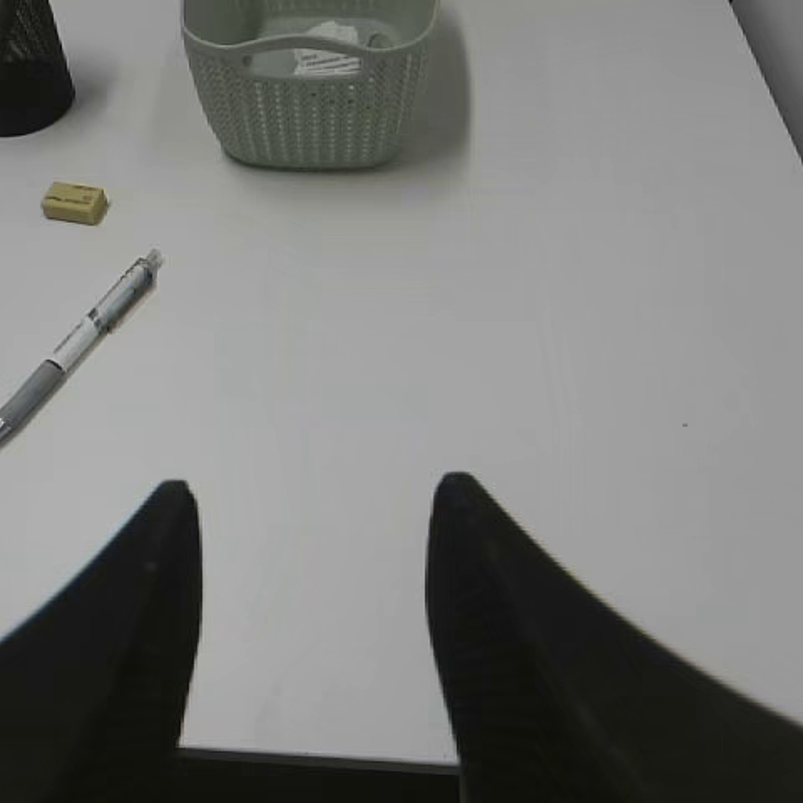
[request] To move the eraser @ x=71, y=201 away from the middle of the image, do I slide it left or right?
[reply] left
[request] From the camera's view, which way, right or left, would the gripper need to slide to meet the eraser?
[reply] left
